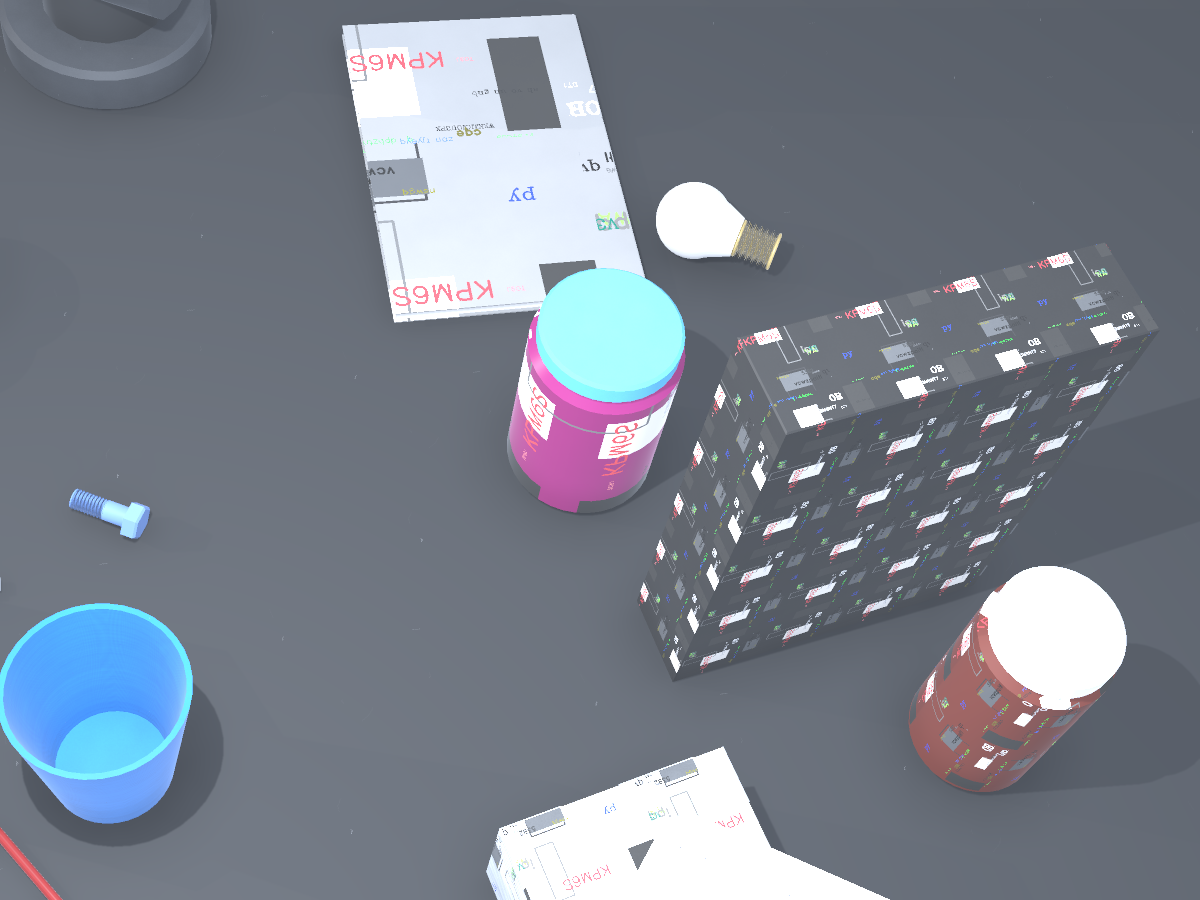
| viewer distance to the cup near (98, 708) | 95.6 cm |
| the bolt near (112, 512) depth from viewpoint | 100.9 cm |
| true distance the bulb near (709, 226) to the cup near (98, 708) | 47.3 cm |
